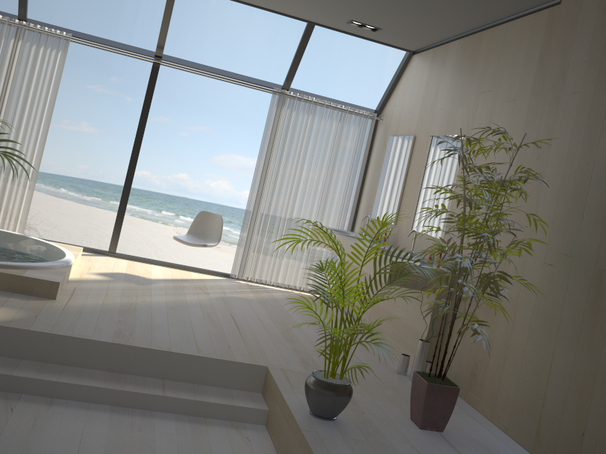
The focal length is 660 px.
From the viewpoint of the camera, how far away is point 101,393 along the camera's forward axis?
379cm

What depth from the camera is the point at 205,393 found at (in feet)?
13.3

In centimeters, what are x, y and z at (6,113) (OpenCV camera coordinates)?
(-287, -110, 638)

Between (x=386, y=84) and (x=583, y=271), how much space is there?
14.1m

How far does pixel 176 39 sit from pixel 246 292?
1169 centimetres

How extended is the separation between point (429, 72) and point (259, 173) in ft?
6.78

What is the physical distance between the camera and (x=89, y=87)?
52.8 feet

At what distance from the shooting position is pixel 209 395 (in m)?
4.03

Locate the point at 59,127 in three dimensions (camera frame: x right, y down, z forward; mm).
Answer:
(-5901, -2409, 15996)

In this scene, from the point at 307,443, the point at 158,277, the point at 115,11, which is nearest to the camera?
the point at 307,443

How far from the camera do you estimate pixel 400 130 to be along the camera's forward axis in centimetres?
663

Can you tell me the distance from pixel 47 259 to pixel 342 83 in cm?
1239

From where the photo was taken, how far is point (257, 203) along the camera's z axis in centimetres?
705

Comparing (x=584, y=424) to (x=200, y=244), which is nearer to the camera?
(x=584, y=424)

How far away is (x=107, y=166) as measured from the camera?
16.6 meters

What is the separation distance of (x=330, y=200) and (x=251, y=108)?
1037cm

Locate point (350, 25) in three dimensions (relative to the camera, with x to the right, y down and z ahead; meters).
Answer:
(0.45, -1.94, 6.20)

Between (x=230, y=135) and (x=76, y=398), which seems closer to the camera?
(x=76, y=398)

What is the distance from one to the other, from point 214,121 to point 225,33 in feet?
7.63

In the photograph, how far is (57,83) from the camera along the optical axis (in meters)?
6.47

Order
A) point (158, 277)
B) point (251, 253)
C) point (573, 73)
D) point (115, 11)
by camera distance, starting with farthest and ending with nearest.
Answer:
point (115, 11), point (251, 253), point (158, 277), point (573, 73)

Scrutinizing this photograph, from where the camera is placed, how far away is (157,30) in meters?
16.5
